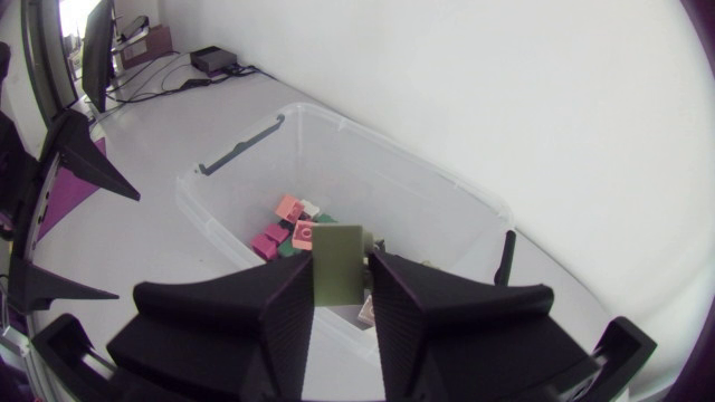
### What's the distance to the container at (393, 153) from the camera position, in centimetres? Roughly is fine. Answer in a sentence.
The distance between the lens and the container at (393, 153) is 26 cm.

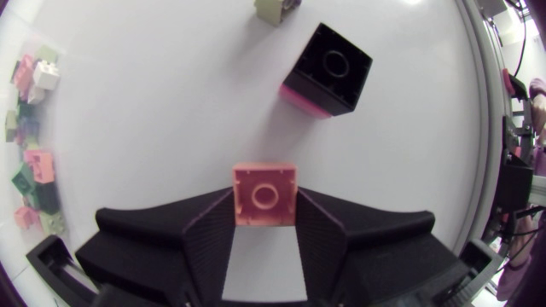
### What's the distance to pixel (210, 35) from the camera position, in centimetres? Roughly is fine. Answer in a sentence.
The distance between the lens and pixel (210, 35) is 12 cm.

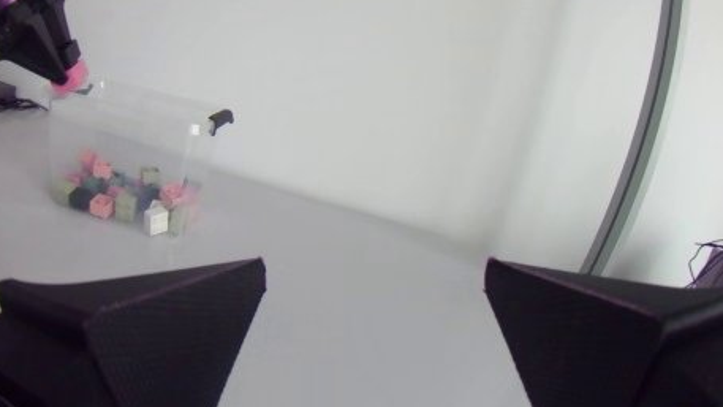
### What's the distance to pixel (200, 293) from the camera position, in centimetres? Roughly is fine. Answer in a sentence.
The distance between the lens and pixel (200, 293) is 7 cm.

